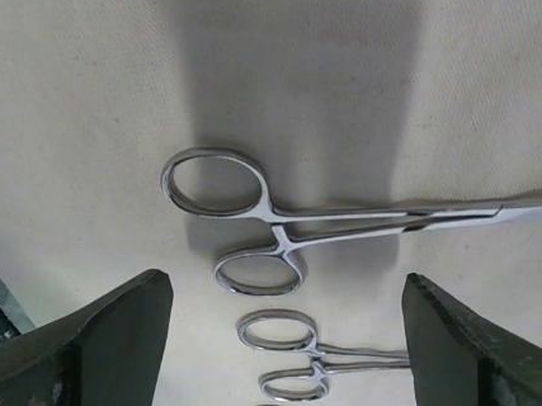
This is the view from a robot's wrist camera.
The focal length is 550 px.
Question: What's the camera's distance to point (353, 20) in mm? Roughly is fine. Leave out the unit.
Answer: 106

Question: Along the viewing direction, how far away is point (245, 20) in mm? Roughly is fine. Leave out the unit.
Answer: 110

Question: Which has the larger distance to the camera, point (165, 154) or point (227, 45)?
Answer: point (165, 154)

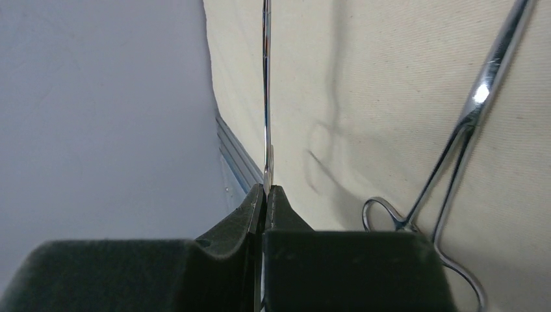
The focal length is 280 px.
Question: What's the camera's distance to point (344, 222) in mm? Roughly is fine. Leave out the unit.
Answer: 179

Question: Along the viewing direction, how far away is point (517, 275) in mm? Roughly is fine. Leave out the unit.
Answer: 90

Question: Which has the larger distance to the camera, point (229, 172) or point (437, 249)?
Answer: point (229, 172)

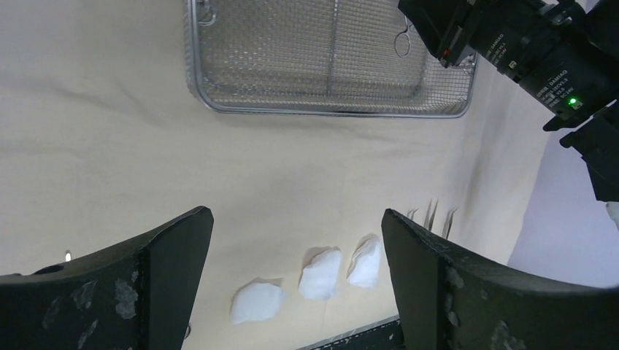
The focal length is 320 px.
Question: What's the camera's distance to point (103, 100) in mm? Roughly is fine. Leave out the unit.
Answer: 269

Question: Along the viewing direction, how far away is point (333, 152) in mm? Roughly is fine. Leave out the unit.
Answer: 405

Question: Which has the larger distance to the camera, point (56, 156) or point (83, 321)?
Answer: point (56, 156)

